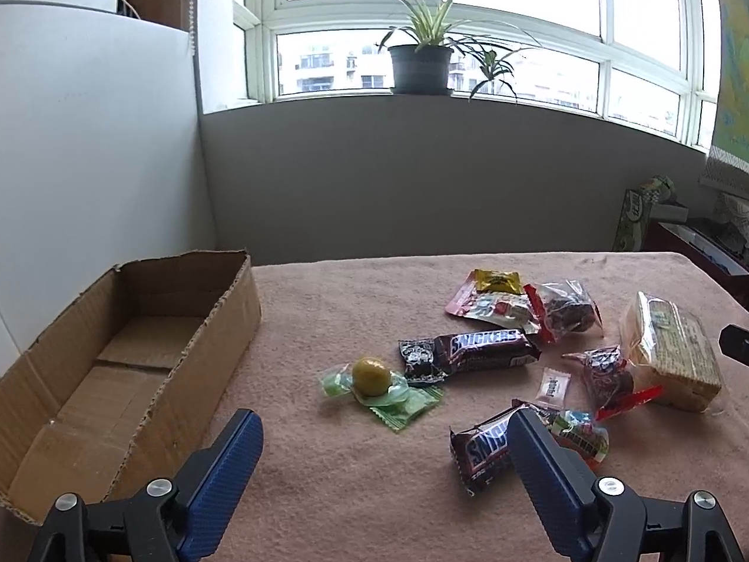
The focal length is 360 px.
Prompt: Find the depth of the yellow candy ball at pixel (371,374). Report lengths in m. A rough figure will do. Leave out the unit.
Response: 0.24

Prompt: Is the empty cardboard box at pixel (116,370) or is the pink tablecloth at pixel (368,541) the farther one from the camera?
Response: empty cardboard box

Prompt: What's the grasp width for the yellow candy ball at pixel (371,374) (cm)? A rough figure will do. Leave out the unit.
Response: 3

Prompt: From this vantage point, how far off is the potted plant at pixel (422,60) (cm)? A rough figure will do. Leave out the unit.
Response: 63

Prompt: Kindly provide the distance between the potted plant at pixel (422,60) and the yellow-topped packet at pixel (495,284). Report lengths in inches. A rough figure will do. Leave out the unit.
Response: 23

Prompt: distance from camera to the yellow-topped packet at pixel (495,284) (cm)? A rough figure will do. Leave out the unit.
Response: 34

